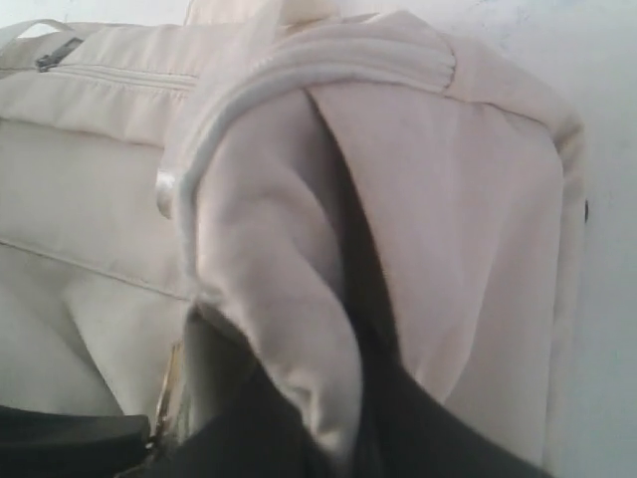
Pick the farther one: the spot at pixel x=593, y=368 or the spot at pixel x=381, y=421. Answer in JSON.
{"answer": "spot at pixel x=593, y=368"}
Distance from the spot at pixel x=593, y=368 to the spot at pixel x=572, y=434, in mm? Answer in JSON.
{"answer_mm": 31}
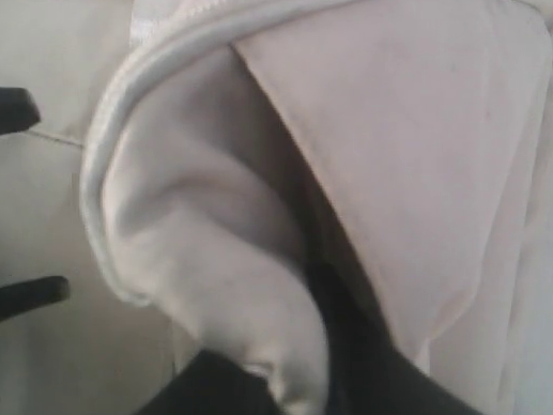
Distance from the spot at pixel x=318, y=381 to the spot at pixel x=320, y=370, in mm? Answer in JSON.
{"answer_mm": 3}
